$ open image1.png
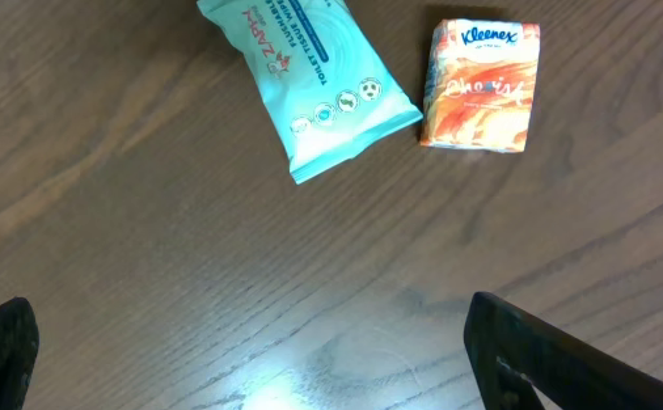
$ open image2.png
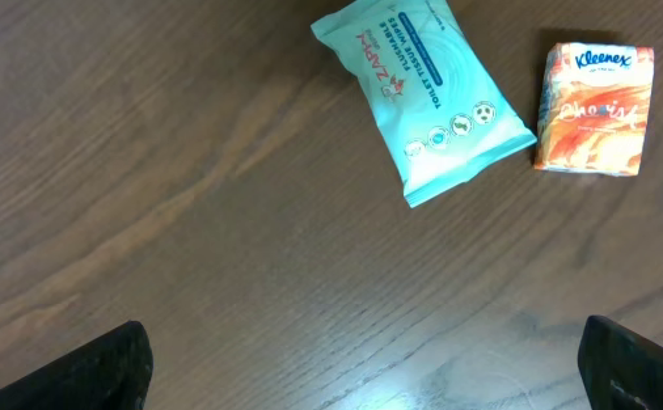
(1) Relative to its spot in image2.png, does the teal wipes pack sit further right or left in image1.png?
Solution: left
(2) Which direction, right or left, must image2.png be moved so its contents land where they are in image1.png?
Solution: left
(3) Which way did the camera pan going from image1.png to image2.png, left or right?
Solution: left
